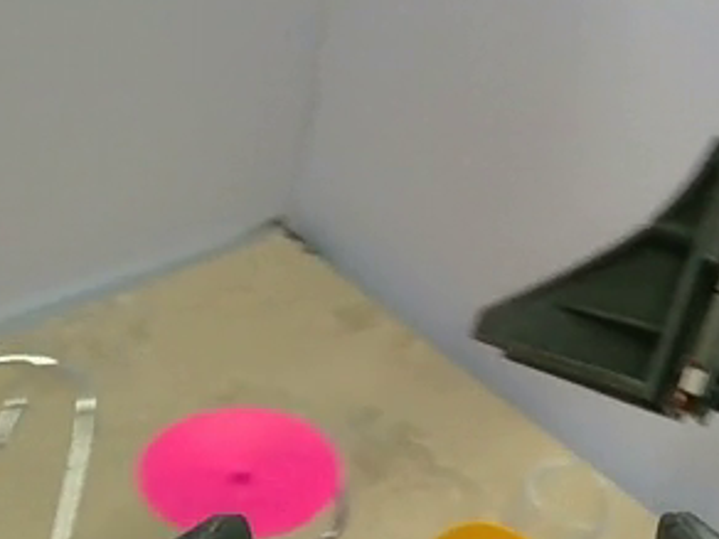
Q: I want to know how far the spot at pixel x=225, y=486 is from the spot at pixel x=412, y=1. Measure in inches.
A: Roughly 26.3 inches in a straight line.
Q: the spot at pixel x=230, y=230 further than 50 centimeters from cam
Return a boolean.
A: True
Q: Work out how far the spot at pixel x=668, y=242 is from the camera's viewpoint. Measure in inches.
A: I'd say 13.9 inches.
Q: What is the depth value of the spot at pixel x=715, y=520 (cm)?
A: That's 86.2 centimeters.
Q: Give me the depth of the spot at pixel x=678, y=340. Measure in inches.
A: Roughly 13.5 inches.
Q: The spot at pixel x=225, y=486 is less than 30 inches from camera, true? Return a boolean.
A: True
